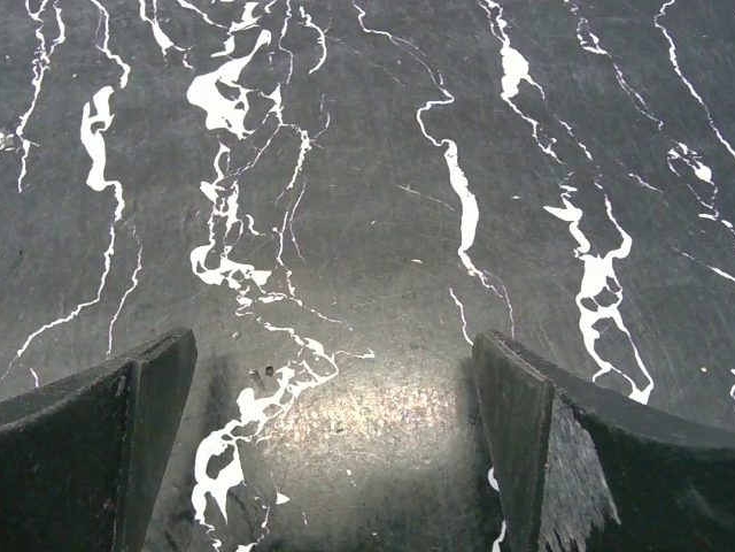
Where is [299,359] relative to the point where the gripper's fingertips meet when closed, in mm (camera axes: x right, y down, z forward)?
(-12, 9, 20)

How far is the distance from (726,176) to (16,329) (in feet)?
0.889

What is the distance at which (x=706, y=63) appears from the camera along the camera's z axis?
21.4cm

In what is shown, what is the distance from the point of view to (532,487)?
10.3cm

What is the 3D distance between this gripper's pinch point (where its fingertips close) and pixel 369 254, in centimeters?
4.4

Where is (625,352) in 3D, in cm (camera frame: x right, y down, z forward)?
(8.7, 2.6, 16.8)

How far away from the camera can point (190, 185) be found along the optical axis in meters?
0.194

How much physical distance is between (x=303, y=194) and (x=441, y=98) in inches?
2.83

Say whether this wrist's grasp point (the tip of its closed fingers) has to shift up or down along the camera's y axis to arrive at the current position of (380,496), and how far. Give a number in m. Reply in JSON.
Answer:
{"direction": "down", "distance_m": 0.049}

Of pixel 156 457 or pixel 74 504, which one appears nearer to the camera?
pixel 74 504

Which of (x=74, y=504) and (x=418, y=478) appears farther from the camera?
(x=418, y=478)

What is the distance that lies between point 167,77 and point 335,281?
12.2cm

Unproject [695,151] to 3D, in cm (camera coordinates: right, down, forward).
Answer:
(12.9, -4.9, 19.8)

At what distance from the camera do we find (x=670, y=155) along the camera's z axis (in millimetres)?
197

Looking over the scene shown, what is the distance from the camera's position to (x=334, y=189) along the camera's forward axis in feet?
0.632

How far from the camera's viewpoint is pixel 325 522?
150mm

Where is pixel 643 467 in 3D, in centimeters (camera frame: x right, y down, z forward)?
(3.6, 2.5, 6.5)

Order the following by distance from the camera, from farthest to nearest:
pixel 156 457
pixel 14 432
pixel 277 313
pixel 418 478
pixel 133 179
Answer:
pixel 133 179
pixel 277 313
pixel 418 478
pixel 156 457
pixel 14 432

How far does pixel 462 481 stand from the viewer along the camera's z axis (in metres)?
0.154

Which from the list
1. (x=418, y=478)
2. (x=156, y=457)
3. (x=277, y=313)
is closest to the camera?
(x=156, y=457)

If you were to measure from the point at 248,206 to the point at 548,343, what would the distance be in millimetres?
120

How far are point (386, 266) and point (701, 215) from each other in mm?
119

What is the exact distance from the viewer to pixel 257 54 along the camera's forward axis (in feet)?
0.717

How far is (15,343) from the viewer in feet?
0.564

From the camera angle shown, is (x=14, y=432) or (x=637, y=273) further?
(x=637, y=273)

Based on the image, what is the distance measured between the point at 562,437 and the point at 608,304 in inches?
3.95

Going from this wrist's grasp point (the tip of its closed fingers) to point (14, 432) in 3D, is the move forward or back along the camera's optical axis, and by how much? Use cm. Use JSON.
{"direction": "back", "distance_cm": 7.9}
